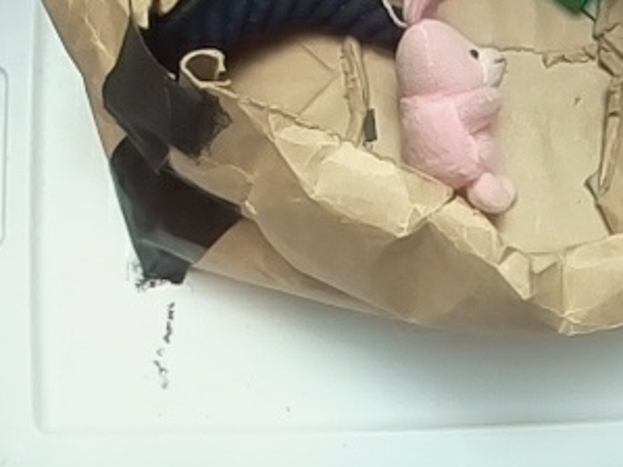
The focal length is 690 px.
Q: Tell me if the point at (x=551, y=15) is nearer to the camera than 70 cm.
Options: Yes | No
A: Yes
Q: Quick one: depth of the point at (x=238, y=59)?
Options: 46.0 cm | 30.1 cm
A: 30.1 cm
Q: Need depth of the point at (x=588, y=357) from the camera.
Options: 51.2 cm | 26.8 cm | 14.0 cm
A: 26.8 cm
